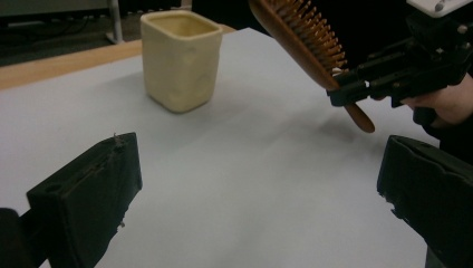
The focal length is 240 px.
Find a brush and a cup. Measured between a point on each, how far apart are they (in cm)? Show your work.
Brush: pixel (303, 38), depth ≈ 25.4 cm
Cup: pixel (180, 58), depth ≈ 27.8 cm
Offset in the image plane ≈ 13.7 cm
Depth offset = 27.8 − 25.4 = 2.4 cm
Total distance = √(offset in the image plane² + depth offset²) = √(13.7² + 2.4²) = 13.9 cm
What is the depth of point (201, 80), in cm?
32.4
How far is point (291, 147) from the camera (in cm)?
33.2
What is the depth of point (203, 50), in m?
0.29
